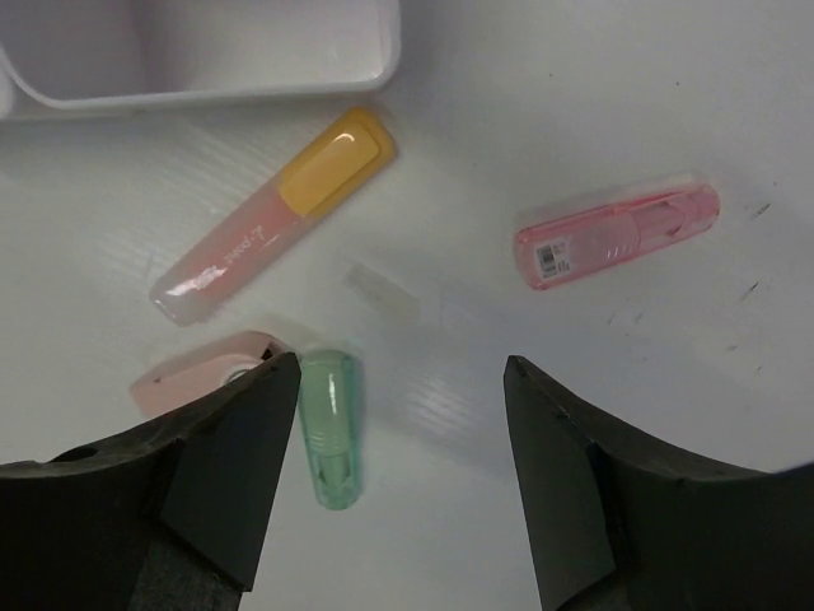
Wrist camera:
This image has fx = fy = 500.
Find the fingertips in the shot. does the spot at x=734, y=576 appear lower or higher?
The spot at x=734, y=576 is lower in the shot.

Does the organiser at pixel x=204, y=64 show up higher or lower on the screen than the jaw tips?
The organiser at pixel x=204, y=64 is higher in the photo.

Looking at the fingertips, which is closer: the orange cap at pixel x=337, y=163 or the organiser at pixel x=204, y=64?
My pick is the orange cap.

